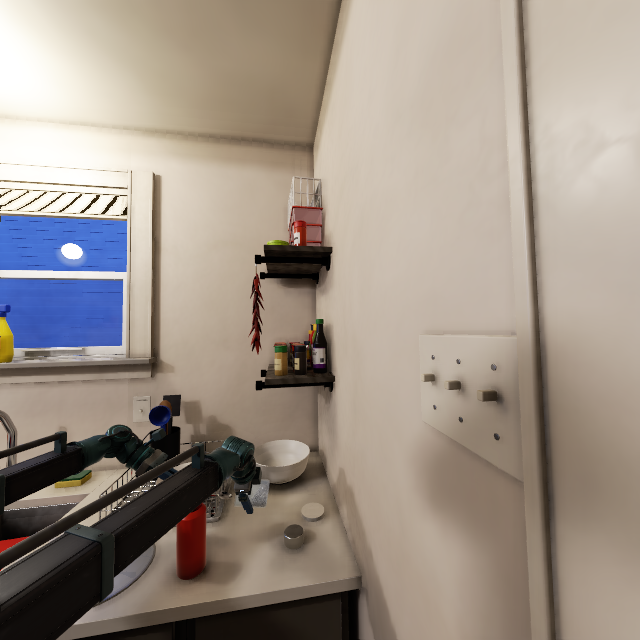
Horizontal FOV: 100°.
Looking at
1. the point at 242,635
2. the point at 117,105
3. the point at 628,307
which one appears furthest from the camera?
the point at 117,105

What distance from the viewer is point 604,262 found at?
0.144 meters

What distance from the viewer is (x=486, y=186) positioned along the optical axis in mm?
247

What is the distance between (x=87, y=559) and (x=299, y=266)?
975 millimetres

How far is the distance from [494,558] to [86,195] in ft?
5.629

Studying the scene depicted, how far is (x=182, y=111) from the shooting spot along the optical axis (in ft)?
3.731

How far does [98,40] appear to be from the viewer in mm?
858

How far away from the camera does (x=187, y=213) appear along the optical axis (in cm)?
125.9

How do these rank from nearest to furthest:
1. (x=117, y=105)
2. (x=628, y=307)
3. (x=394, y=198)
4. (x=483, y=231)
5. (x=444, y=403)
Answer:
(x=628, y=307)
(x=483, y=231)
(x=444, y=403)
(x=394, y=198)
(x=117, y=105)

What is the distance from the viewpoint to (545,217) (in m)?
0.175

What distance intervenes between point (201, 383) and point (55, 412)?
59.9 cm

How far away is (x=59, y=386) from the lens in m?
1.144

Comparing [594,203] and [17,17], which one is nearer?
[594,203]

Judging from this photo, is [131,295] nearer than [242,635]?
No

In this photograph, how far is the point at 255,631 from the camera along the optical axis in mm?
616

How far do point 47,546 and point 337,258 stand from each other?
2.672ft

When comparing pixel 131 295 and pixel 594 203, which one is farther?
pixel 131 295

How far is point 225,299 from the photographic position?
126.9cm

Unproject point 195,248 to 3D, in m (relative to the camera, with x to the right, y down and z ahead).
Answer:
(-0.590, -0.339, 1.258)

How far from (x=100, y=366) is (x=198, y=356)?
0.402m

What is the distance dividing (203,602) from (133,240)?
1.299m

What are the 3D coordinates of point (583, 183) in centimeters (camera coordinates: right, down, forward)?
(15.2, -7.9, 15.3)

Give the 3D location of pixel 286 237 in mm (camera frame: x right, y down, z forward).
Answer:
(-168, -413, 1329)
